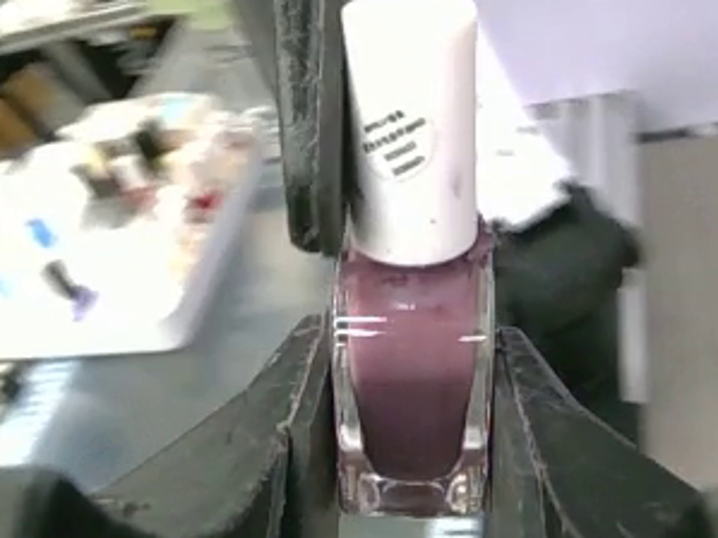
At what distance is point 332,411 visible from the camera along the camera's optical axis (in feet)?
0.380

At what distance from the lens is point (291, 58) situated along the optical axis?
0.108m

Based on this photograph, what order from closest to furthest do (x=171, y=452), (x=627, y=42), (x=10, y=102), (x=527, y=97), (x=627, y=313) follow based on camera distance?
(x=171, y=452) → (x=627, y=313) → (x=627, y=42) → (x=527, y=97) → (x=10, y=102)

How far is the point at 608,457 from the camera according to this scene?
3.45 inches

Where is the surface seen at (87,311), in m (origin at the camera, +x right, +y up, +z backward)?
(-0.225, -0.034, -0.806)

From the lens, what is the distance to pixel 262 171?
2.999ft

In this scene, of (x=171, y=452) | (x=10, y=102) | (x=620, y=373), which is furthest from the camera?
(x=10, y=102)

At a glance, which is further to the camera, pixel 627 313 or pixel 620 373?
pixel 627 313

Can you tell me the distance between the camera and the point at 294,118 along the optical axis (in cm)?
10.8

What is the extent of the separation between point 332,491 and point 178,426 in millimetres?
616

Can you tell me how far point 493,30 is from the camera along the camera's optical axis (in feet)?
2.649

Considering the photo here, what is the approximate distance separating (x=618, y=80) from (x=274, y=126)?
330 mm

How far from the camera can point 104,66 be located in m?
1.833

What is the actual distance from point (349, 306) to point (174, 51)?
1100 millimetres

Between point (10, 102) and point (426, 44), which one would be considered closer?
point (426, 44)

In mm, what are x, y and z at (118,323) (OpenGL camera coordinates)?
(-192, -43, -779)

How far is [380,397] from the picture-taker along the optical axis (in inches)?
4.39

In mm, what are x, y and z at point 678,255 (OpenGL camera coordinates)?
(230, 10, -660)

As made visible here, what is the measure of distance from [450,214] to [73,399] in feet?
2.364

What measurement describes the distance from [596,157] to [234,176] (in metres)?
0.326

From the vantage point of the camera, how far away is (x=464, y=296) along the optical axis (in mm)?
111

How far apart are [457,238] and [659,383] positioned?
513 millimetres

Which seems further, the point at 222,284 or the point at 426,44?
the point at 222,284
